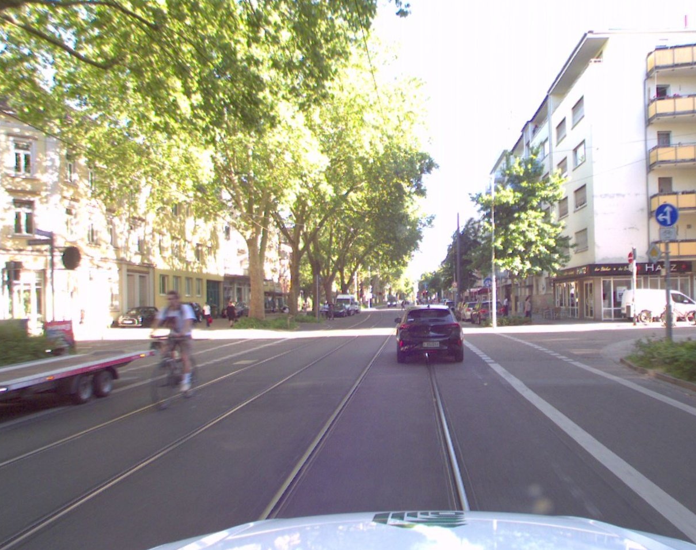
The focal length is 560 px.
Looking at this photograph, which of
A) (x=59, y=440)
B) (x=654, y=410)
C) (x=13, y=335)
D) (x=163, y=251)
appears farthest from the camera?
(x=163, y=251)

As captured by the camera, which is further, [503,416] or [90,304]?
[90,304]

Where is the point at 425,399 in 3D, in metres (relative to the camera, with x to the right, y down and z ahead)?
(1.24, 1.91, 8.45)

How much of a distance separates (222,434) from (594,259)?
3030 cm

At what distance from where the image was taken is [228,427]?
7.14 metres

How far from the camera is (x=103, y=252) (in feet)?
133

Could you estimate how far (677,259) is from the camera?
101 ft

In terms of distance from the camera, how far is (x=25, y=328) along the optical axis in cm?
1350

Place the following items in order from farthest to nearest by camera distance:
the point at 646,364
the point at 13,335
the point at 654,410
the point at 13,335 > the point at 646,364 > the point at 654,410

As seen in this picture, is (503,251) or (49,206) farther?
(49,206)

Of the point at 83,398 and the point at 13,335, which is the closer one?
the point at 83,398

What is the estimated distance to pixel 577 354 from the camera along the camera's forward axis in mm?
14517

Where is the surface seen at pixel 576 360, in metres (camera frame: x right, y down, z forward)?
(5.76, 2.11, 13.31)

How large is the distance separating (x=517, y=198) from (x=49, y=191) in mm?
27281

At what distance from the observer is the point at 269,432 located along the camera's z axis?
6707 mm

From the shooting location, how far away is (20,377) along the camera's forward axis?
8.99 m

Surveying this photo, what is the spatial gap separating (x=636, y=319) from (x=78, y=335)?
28625mm

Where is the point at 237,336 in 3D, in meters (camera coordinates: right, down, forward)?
(-5.51, 3.15, 29.55)

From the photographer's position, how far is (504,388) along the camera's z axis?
951 cm

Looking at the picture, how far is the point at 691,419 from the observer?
6785mm

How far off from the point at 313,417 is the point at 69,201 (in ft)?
113

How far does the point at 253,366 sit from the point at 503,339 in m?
10.5

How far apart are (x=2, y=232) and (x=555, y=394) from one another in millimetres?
33734
